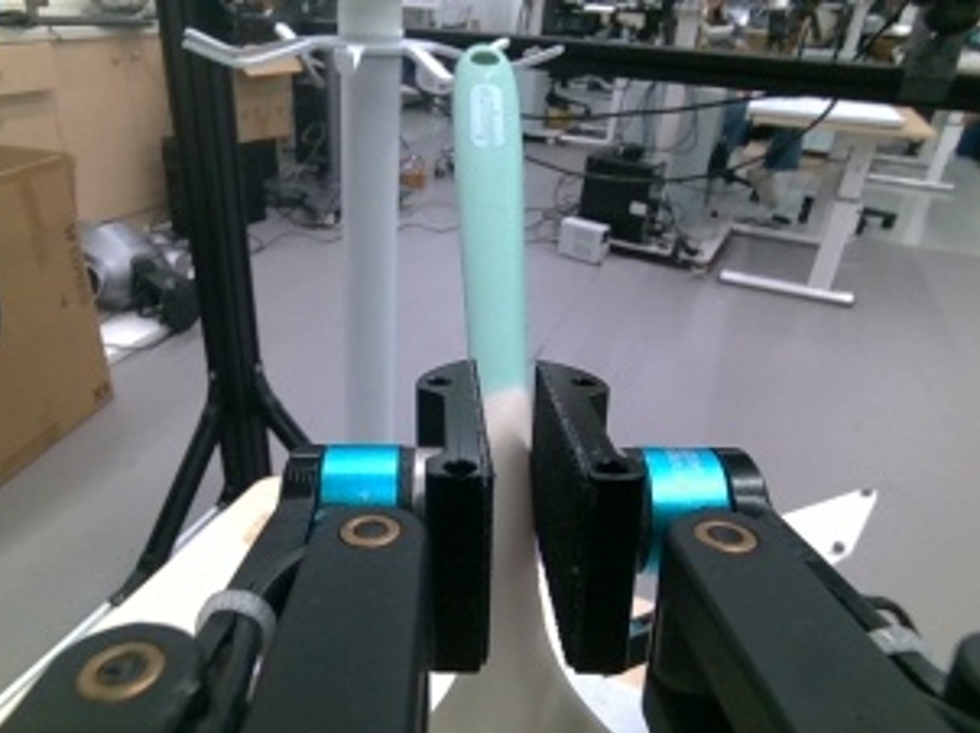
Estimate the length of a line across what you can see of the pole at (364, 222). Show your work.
True size ~ 1.8 cm
Edges: (342, 222), (397, 222)
Apparent size = 397 - 342 = 55 px
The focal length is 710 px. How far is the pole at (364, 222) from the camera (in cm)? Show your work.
Distance = focal length * true size / apparent size = 710 * 1.8 / 55 = 23.2 cm
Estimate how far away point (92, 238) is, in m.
2.238
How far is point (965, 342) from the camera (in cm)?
242.4
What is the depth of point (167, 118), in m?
3.083
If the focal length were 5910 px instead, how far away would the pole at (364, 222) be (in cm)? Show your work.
Distance = focal length * true size / apparent size = 5910 * 1.8 / 55 = 193.4 cm
